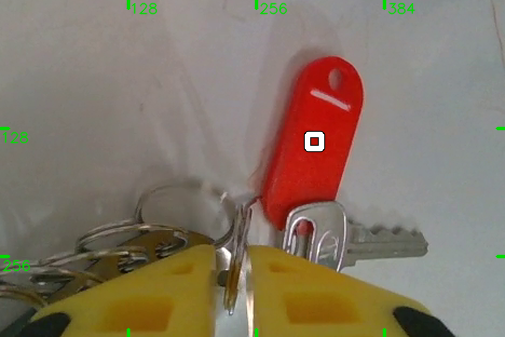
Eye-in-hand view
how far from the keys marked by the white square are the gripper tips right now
0.038 m.
